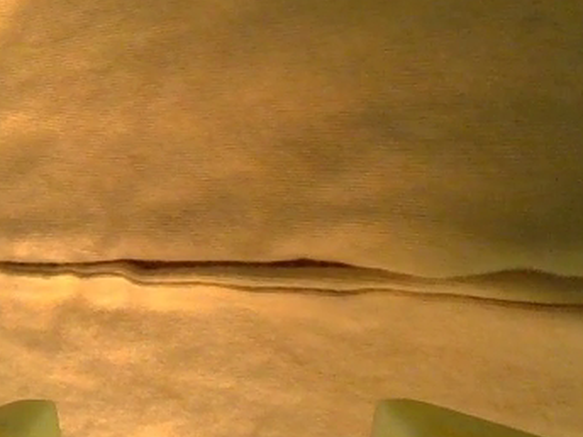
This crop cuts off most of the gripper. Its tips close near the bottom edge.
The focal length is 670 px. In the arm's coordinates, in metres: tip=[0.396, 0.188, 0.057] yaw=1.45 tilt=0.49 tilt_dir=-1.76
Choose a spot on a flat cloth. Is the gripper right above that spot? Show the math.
Flat cloth: pixel (219, 77)
Spot straight below the gripper: (316, 285)
Offset right in the image ≈ -0.021 m
Offset up in the image ≈ 0.039 m
Image right, in the arm's axes = (cos(yaw), sin(yaw)) = (cos(1.45), sin(1.45)) = (0.121, 0.993)
Image up, in the arm's axes = (-sin(yaw), cos(yaw)) = (-0.993, 0.121)
Move = offset right · image right + offset up · image up = -0.021 · (0.121, 0.993) + 0.039 · (-0.993, 0.121) = (-0.041, -0.016) m
New position = tip + move = (0.396, 0.188) + (-0.041, -0.016) = (0.355, 0.172) m
Length of the move = √((-0.041)² + (-0.016)²) = 0.044 m
Lined up (within 0.02 m)? 0.044 ≥ 0.02, so no
